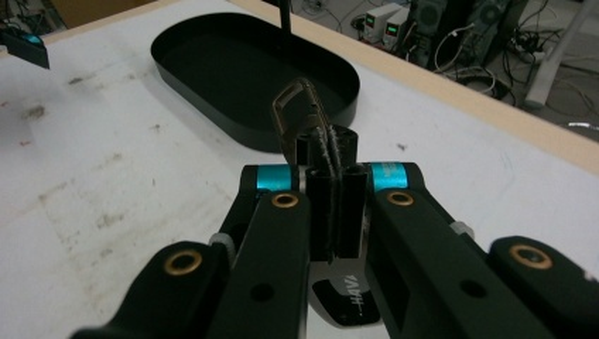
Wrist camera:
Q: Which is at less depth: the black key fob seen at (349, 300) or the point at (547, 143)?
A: black key fob seen at (349, 300)
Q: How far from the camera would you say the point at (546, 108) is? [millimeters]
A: 1284
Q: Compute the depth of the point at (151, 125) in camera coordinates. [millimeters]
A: 333
